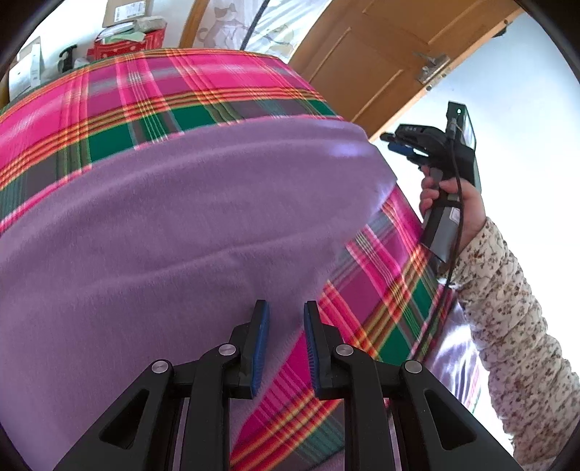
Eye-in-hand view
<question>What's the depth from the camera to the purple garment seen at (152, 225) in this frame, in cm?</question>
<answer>11.4 cm</answer>
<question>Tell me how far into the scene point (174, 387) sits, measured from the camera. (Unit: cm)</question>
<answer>6.1 cm</answer>
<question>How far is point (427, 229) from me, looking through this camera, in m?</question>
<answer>0.226 m</answer>
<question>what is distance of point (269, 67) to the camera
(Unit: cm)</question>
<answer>26.6 cm</answer>
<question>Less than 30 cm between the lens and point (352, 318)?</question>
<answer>Yes</answer>
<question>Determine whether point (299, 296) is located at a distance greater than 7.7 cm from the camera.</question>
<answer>Yes</answer>
